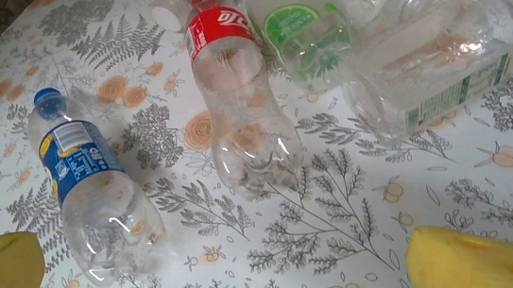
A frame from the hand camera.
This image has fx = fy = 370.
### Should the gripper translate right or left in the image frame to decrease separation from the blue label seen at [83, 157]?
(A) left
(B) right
(A)

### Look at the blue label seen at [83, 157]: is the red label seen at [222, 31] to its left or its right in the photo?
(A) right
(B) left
(A)

